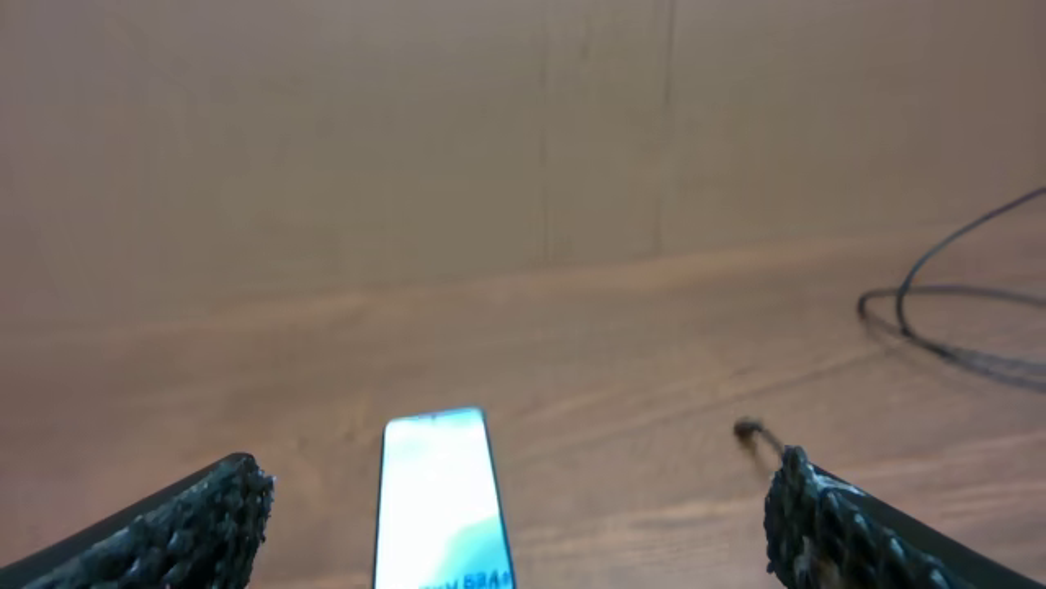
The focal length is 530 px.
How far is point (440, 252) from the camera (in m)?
0.627
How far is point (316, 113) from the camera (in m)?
0.540
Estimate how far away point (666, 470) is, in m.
0.354
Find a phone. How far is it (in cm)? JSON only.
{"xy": [442, 550], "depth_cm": 29.6}
